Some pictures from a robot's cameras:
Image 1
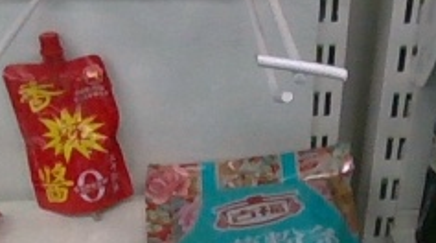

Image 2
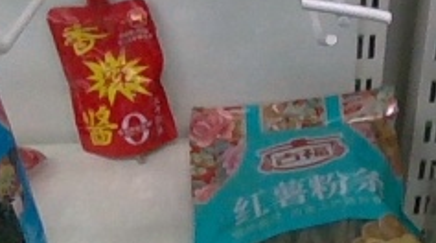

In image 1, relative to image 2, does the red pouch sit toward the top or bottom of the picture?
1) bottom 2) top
1)
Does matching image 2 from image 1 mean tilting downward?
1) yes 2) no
1)
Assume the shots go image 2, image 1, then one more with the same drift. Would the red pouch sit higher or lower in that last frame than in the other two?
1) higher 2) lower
2)
